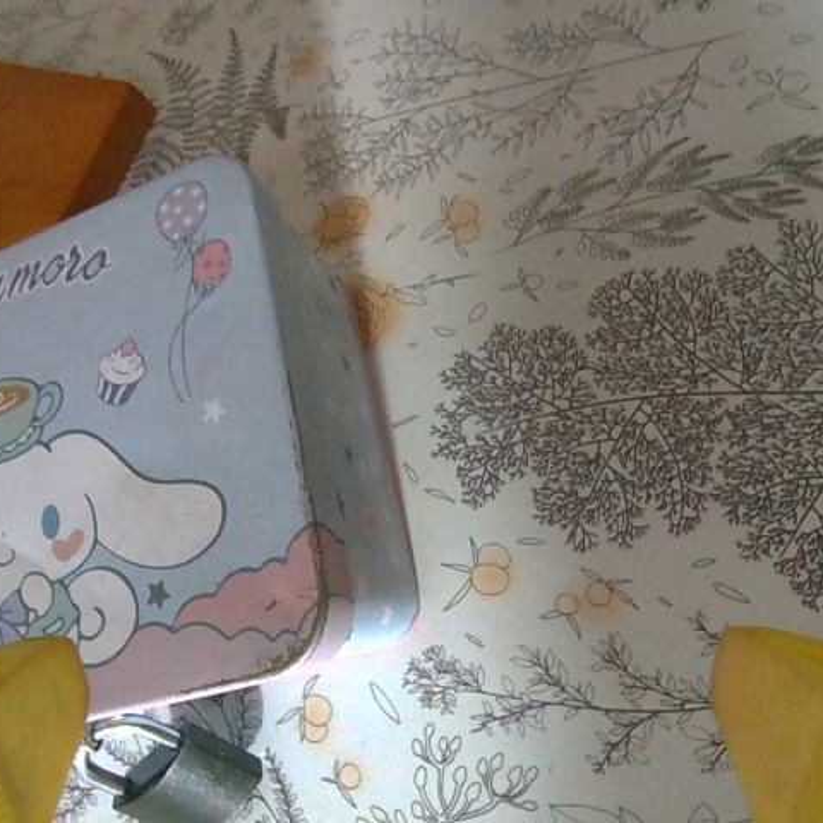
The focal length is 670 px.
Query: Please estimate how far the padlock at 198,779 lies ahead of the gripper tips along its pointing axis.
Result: 5.5 centimetres.
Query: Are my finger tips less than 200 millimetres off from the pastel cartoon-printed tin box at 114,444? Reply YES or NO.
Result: YES.
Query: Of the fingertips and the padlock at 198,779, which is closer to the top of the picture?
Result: The fingertips.
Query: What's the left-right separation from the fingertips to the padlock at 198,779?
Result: Left: 5.4 centimetres.
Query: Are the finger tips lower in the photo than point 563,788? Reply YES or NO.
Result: NO.
